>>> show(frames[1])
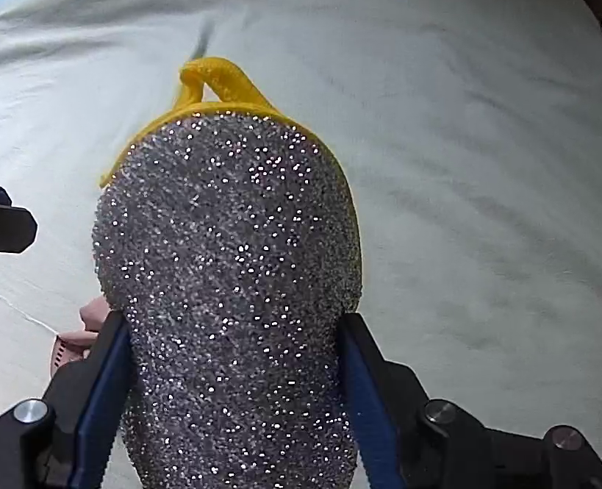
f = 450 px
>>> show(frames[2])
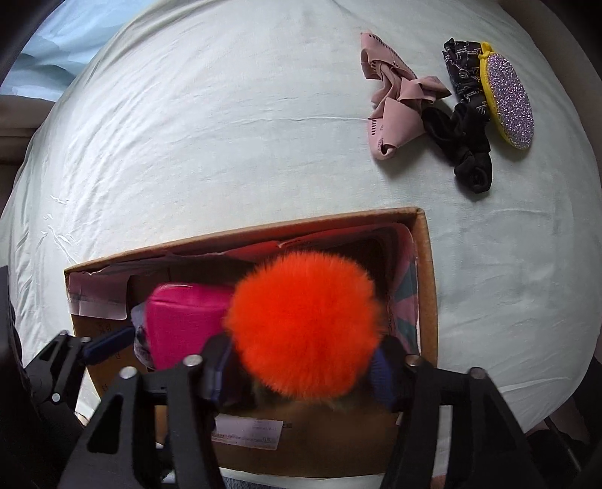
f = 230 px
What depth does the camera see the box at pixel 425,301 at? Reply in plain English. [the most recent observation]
The box at pixel 425,301 sits about 91mm away.

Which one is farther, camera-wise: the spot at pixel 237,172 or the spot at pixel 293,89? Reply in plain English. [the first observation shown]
Looks like the spot at pixel 293,89.

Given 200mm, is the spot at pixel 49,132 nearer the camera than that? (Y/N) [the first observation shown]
N

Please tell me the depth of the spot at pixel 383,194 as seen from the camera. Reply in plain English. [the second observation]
It's 175mm away.

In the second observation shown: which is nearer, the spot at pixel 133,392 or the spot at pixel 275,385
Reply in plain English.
The spot at pixel 133,392 is closer to the camera.

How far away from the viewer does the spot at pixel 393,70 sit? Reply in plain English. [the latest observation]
140mm, roughly.

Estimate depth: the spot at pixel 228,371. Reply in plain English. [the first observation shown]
It's 103mm away.

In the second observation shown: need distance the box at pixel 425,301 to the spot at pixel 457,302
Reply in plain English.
I get 114mm.

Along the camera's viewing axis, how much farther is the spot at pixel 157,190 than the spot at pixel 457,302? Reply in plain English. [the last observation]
Depth difference is 47mm.

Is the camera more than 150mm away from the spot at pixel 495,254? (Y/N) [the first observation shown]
Y

